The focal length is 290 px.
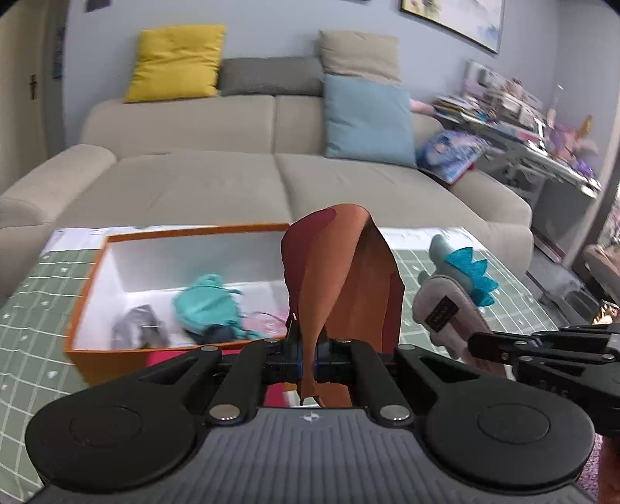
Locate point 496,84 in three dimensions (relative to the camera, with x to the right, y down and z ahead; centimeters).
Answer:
(114.1, -106.8, 126.9)

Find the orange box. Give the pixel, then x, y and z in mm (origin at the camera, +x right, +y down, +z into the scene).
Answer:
(83, 306), at (-255, 55, 249)

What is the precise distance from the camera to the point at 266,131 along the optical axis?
45.55 inches

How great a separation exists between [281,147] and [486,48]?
1467mm

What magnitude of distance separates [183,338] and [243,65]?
48.04 inches

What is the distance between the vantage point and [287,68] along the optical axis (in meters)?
1.107

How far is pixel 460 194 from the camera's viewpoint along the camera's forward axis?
1063 mm

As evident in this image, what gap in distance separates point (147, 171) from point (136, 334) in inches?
29.66

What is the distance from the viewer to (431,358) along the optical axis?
8.3 centimetres

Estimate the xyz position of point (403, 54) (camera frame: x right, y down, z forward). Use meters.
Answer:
(0.497, -1.091, 1.212)

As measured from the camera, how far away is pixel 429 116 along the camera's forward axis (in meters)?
1.369

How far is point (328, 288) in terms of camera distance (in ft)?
0.398

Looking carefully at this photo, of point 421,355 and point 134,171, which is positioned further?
point 134,171

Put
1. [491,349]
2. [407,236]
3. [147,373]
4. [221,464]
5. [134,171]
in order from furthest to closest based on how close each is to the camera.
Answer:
[134,171]
[407,236]
[491,349]
[147,373]
[221,464]

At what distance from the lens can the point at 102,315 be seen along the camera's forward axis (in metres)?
0.300

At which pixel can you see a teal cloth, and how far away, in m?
(205,306), 0.355 m

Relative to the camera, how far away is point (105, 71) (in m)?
0.944

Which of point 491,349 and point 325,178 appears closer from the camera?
point 491,349

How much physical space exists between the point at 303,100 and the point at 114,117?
0.870m
